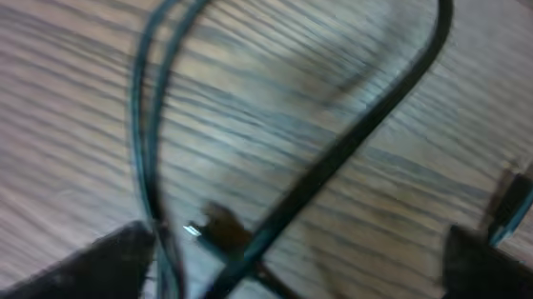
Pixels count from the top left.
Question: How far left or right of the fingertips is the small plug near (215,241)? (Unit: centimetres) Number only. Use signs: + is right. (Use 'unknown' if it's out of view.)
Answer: -4.2

